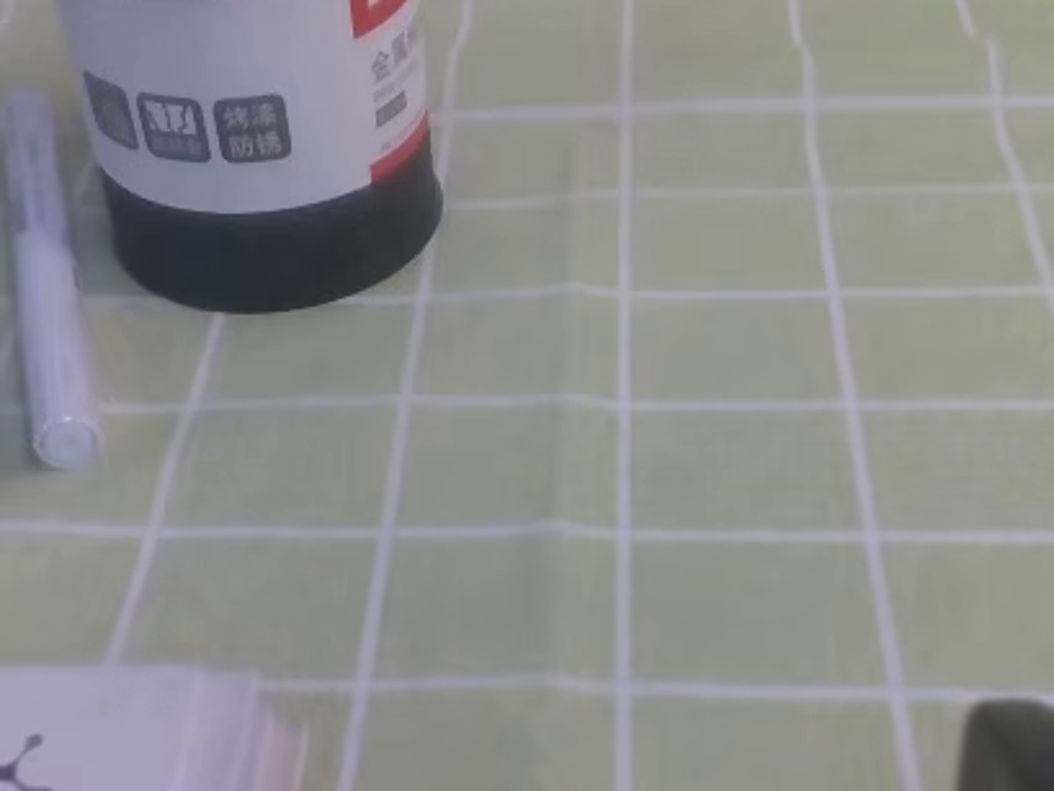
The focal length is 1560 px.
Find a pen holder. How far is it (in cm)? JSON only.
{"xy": [243, 106], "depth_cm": 32.1}
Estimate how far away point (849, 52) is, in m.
0.427
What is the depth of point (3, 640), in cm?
29.3
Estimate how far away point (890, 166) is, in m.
0.387
